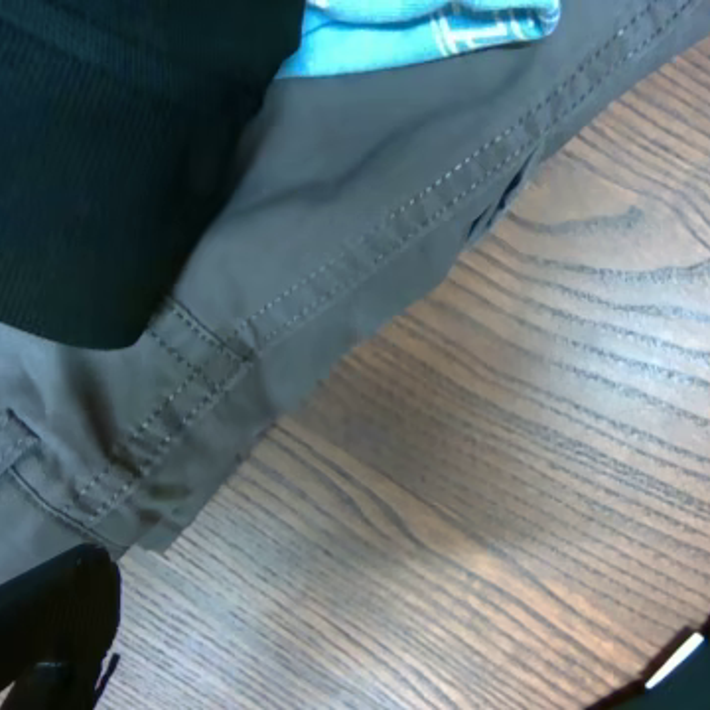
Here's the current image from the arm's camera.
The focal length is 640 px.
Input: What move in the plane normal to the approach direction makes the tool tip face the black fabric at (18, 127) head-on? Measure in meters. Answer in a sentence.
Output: The in-plane displacement between the gripper axis and the black fabric at (18, 127) amounts to 0.071m left and 0.059m up.
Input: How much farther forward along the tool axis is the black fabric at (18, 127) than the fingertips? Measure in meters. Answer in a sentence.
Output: The axial distance from the jaws to the black fabric at (18, 127) is 0.047m.
